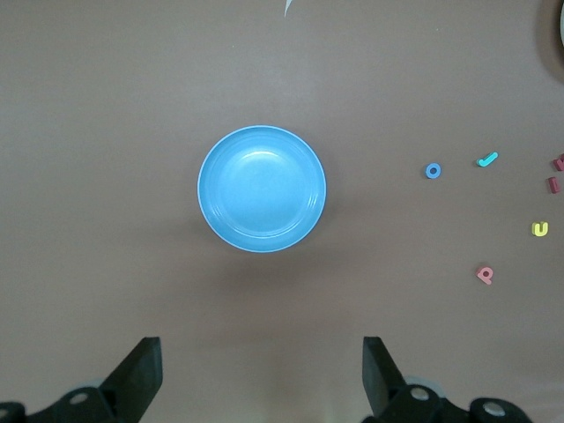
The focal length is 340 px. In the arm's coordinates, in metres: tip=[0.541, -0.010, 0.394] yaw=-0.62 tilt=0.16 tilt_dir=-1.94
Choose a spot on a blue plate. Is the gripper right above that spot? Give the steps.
Blue plate: pixel (261, 181)
Where the gripper would land: (267, 195)
Gap right in the picture ≈ -0.010 m
Gap up in the picture ≈ 0.024 m
Picture right, in the arm's axes = (cos(yaw), sin(yaw)) = (cos(-0.62), sin(-0.62)) = (0.814, -0.581)
Picture up, in the arm's axes = (-sin(yaw), cos(yaw)) = (0.581, 0.814)
Move = gap right * picture right + gap up * picture up = -0.010 * (0.814, -0.581) + 0.024 * (0.581, 0.814) = (0.006, 0.025) m
New position = tip + move = (0.541, -0.010) + (0.006, 0.025) = (0.547, 0.015) m
Distance to move = sqrt(0.006^2 + 0.025^2) = 0.026 m
Lined up (within 0.02 m)? 0.026 >= 0.02, so no
